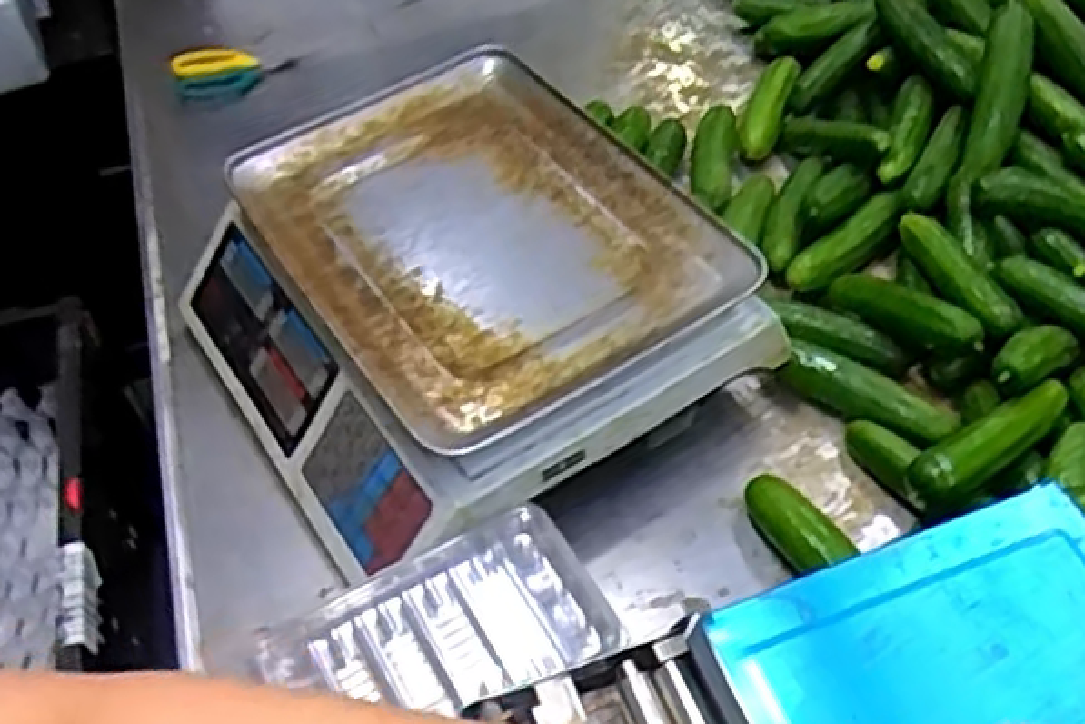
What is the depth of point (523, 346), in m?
0.657
